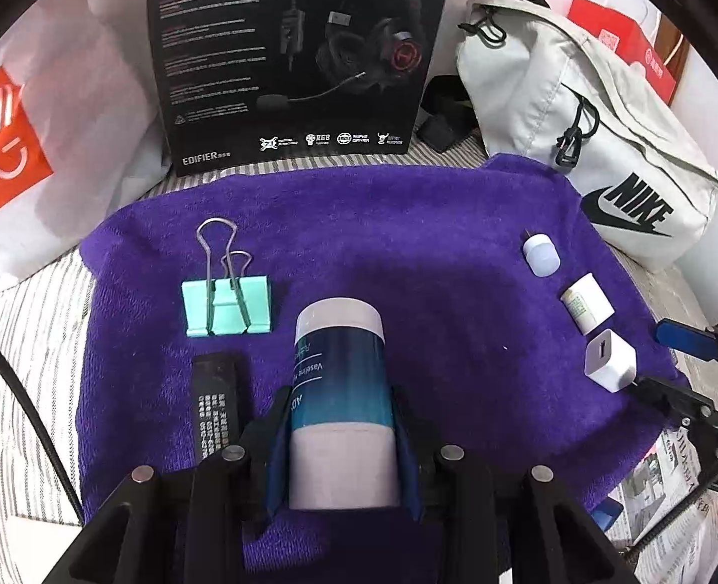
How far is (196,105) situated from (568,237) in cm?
30.4

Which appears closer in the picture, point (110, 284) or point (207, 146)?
point (110, 284)

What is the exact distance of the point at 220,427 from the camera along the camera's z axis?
0.333 ft

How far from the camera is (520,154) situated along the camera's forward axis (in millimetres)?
227

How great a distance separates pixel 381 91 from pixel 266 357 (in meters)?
0.22

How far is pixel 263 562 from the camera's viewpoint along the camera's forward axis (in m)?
0.08

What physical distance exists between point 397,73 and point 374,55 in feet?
0.09

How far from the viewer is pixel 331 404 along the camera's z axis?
8.9 centimetres

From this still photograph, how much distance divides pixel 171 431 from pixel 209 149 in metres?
0.20

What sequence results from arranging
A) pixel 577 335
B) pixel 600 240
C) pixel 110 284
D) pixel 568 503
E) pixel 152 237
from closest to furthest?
pixel 568 503
pixel 110 284
pixel 152 237
pixel 577 335
pixel 600 240

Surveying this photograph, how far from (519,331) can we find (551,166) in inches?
6.25

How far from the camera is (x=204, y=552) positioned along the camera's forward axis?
3.8cm

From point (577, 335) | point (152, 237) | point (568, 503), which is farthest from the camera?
point (577, 335)

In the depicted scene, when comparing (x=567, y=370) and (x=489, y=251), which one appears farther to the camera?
(x=489, y=251)

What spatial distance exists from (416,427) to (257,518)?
0.05 metres

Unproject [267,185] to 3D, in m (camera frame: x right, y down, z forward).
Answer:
(-0.050, -0.060, 0.160)

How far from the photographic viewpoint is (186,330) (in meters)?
0.13

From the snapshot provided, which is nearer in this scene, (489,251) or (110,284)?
(110,284)

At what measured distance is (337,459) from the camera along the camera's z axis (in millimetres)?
79

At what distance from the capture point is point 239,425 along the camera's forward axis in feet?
0.35

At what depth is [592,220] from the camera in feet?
0.76

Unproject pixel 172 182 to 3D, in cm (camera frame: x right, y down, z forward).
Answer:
(-15.3, -9.5, 21.0)

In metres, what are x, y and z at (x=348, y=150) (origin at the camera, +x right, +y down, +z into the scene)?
(-0.007, -0.125, 0.251)
